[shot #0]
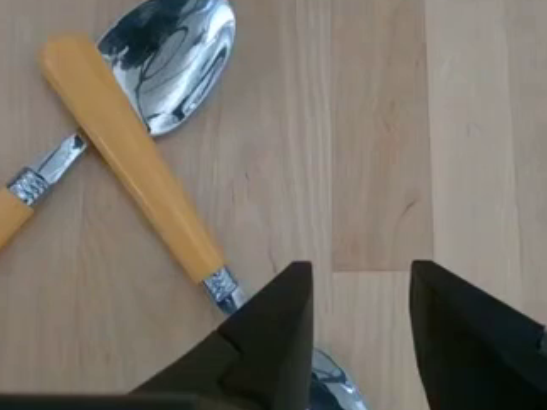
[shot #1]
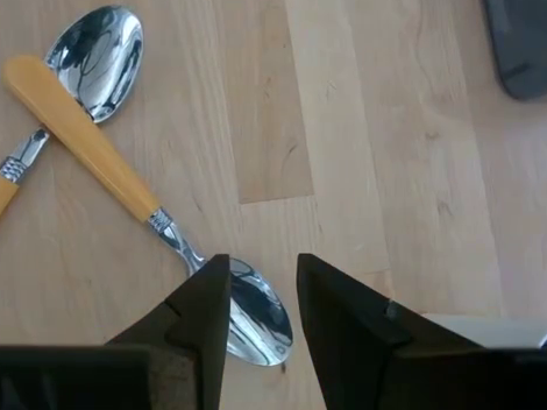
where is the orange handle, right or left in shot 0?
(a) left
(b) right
(a)
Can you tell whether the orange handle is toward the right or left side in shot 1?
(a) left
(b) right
(a)
